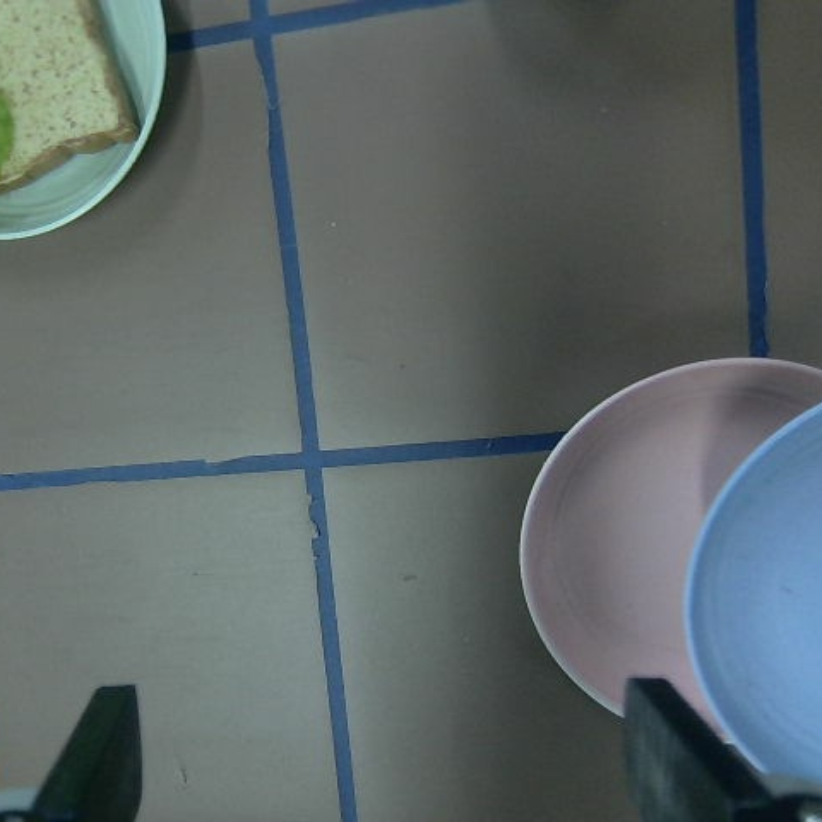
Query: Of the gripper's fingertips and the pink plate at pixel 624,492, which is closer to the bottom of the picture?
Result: the gripper's fingertips
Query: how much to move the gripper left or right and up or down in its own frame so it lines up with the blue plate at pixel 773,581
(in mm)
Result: 202 mm right and 46 mm down
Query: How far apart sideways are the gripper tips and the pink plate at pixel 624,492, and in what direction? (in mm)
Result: 152 mm right
